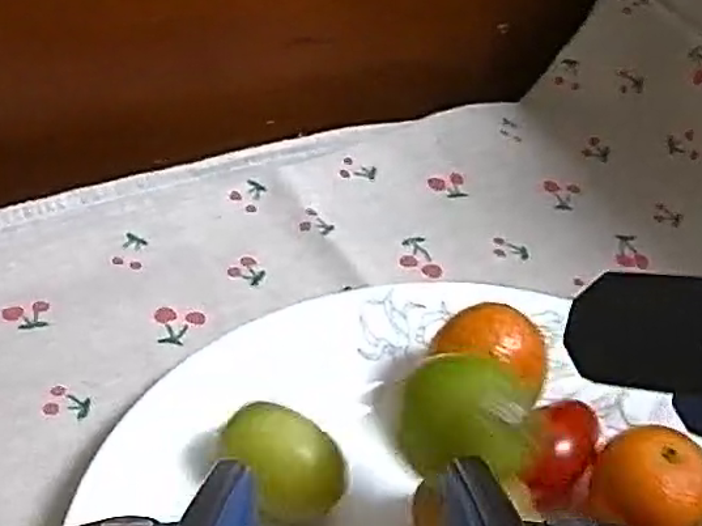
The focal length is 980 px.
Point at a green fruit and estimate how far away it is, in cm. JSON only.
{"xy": [298, 467], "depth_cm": 21.4}
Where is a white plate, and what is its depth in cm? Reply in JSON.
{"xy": [327, 356], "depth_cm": 25.6}
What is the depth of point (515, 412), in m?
0.215
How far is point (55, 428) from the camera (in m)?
0.237
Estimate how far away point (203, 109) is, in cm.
33.6
